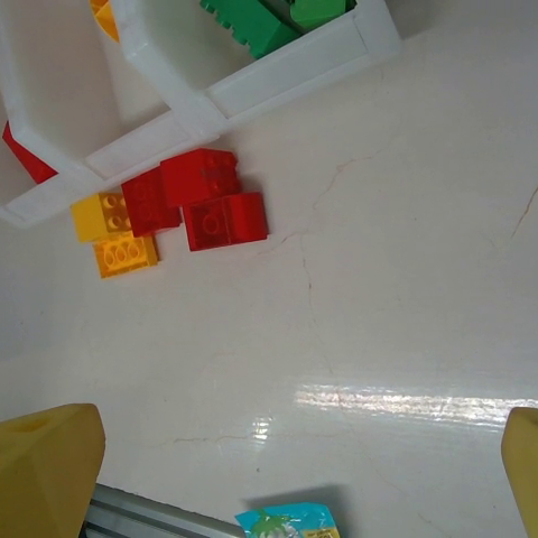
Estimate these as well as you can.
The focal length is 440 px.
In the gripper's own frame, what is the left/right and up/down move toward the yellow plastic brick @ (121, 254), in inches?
Move the gripper 5.8in left and 3.1in down.
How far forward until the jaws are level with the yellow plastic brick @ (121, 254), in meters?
About 0.257m, forward only.
